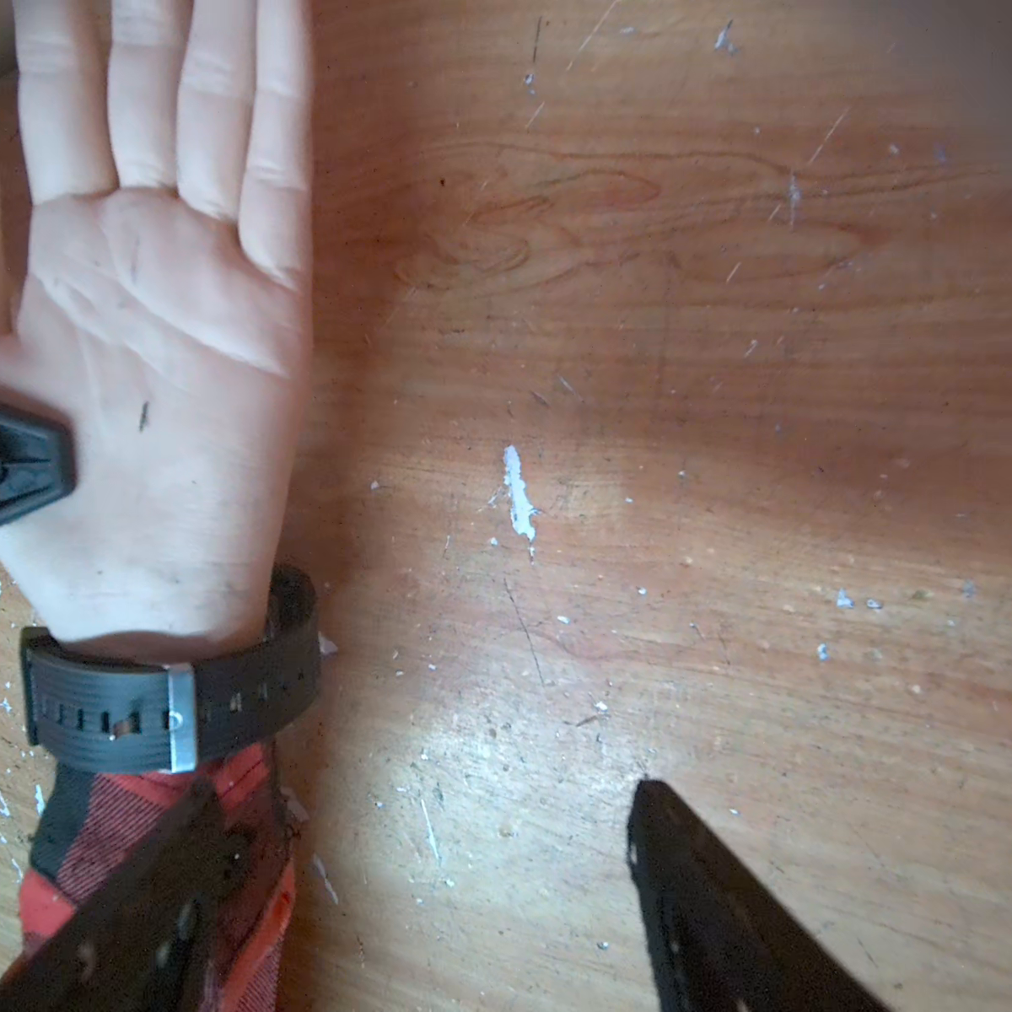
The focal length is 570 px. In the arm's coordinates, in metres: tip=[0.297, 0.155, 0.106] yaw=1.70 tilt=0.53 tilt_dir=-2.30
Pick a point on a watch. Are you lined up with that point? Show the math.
Watch: pixel (122, 718)
Spot straight below the gripper: (535, 642)
Offset right in the picture ≈ -0.084 m
Offset up in the picture ≈ -0.004 m
Picture right, in the arm's axes = (cos(yaw), sin(yaw)) = (cos(1.70), sin(1.70)) = (-0.129, 0.992)
Picture up, in the arm's axes = (-sin(yaw), cos(yaw)) = (-0.992, -0.129)
Move = offset right · picture right + offset up · picture up = -0.084 · (-0.129, 0.992) + (-0.004) · (-0.992, -0.129) = (0.015, -0.083) m
Goal = tip + move = (0.297, 0.155) + (0.015, -0.083) = (0.312, 0.072) m
Distance to move = √(0.015² + (-0.083)²) = 0.084 m
Lined up (within 0.02 m)? 0.084 ≥ 0.02, so no
